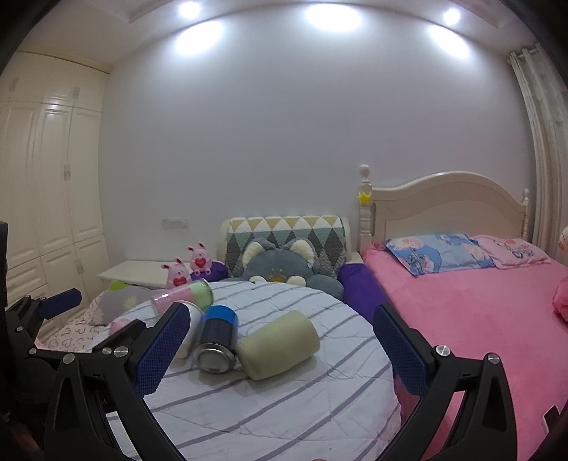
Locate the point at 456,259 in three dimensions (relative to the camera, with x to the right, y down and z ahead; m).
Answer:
(0.928, 0.084, 0.873)

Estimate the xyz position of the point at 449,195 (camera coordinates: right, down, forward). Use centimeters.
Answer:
(110.5, -31.1, 108.8)

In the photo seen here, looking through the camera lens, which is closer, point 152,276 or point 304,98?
point 304,98

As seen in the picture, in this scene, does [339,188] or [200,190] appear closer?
[339,188]

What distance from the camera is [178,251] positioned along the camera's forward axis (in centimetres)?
151.0

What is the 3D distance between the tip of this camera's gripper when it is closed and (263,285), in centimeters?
45.4

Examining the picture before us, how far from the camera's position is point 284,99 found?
1.129 m

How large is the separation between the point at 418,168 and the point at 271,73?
1105mm

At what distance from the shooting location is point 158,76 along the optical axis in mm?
1177

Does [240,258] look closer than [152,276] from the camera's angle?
Yes

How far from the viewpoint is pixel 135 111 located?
1275mm

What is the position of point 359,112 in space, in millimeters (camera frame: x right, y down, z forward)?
(478, -782, 1081)

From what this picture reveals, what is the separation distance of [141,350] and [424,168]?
150.6cm

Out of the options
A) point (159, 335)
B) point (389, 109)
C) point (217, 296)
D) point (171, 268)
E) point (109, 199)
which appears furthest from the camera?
point (109, 199)

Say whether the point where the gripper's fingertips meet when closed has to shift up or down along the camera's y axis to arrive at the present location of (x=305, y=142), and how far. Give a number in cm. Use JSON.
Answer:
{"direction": "up", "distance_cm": 62.7}

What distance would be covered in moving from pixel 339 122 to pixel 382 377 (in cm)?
127.5

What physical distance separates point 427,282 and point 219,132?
1.425m

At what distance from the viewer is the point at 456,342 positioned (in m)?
0.417

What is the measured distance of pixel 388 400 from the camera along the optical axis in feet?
0.650

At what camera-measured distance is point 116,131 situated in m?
1.337

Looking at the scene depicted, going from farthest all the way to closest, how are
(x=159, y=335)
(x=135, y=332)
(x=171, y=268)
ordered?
(x=171, y=268)
(x=135, y=332)
(x=159, y=335)

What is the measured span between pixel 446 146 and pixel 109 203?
8.831 ft

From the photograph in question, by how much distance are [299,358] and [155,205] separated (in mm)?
1581

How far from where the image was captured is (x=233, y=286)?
0.571 meters

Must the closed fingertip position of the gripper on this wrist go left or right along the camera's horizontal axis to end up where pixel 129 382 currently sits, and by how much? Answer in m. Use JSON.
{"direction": "left", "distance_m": 0.050}

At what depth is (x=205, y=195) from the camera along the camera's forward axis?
136.5 centimetres

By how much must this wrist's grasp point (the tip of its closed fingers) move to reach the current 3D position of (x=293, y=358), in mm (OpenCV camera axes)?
(17, 120, 140)
